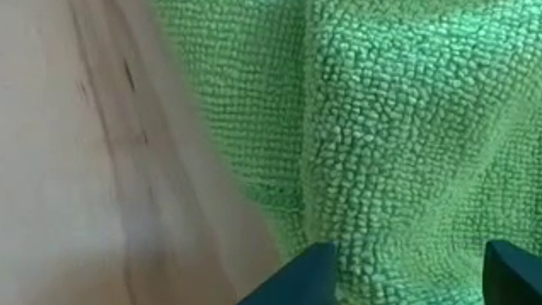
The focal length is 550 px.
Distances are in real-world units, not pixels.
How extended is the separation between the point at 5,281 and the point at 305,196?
0.077 m

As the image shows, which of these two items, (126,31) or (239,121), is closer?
(239,121)

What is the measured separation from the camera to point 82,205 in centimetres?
14.6

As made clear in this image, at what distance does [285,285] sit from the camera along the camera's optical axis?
83mm

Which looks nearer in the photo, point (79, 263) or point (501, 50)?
point (501, 50)

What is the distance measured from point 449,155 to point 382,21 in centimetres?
3.1

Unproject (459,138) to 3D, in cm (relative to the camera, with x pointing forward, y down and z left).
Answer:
(11.1, -0.3, -3.9)

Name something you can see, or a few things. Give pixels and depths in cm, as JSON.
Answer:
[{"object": "crumpled green towel", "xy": [512, 96], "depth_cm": 11.1}]

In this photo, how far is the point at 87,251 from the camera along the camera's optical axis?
0.144 m

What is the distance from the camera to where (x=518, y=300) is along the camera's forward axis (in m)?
0.082

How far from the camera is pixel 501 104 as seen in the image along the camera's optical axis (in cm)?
11.1

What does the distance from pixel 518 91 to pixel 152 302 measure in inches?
3.95

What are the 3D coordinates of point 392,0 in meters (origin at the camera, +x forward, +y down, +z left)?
(0.114, -0.031, -0.025)

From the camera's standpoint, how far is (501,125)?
0.113 metres

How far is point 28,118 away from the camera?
149mm

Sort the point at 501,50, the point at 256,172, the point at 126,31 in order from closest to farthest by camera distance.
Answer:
1. the point at 501,50
2. the point at 256,172
3. the point at 126,31

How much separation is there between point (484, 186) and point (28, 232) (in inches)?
4.30

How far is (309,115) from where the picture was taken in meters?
0.116
